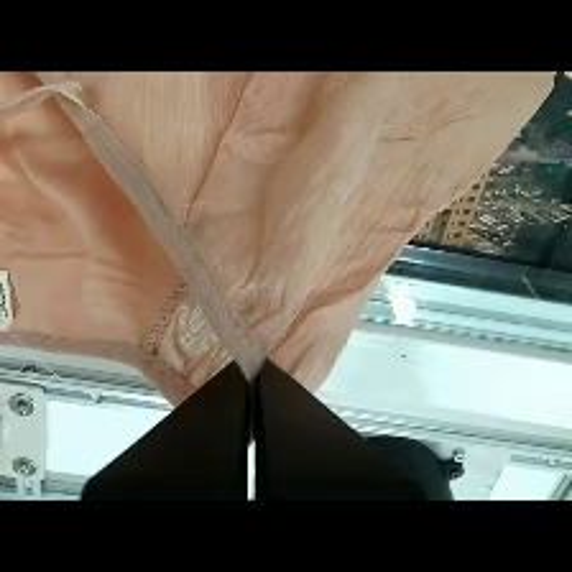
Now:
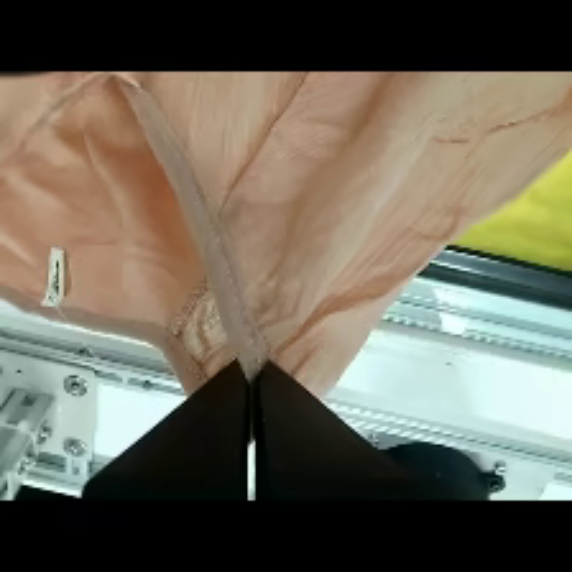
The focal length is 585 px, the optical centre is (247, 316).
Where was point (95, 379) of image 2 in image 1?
[44, 396]
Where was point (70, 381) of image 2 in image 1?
[16, 400]
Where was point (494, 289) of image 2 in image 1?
[443, 279]
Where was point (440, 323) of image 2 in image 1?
[394, 316]
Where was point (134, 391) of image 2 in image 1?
[85, 406]
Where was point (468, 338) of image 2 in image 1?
[418, 328]
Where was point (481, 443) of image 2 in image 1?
[441, 431]
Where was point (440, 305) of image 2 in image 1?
[392, 297]
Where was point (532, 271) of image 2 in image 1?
[479, 260]
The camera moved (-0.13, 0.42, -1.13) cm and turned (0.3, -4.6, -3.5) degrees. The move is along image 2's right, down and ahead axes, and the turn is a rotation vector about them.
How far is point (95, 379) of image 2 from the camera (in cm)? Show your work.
In image 1: (44, 396)
Lens distortion: small
Corrected for the turn = (44, 396) rotated by (-0.3, 4.6, 3.5) degrees = (91, 386)
Shift in y = 386 − 379 = 7 px, too small to triangulate
Depth by eye ≈ 49.6 cm
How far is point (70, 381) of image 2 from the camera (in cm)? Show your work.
In image 1: (16, 400)
Lens distortion: small
Corrected for the turn = (16, 400) rotated by (-0.3, 4.6, 3.5) degrees = (64, 388)
Shift in y = 388 − 381 = 7 px, too small to triangulate
Depth by eye ≈ 50.2 cm
